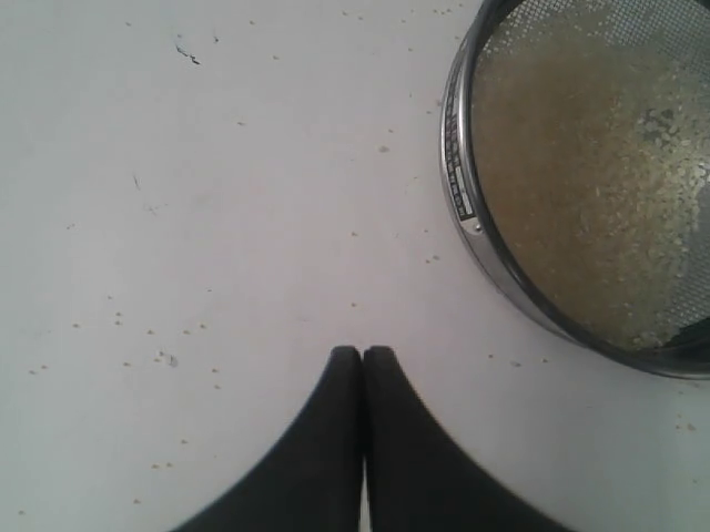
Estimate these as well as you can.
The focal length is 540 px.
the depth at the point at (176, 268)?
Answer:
25.3 cm
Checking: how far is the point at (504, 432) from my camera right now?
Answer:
25.8 cm
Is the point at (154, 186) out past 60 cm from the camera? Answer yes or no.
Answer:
no
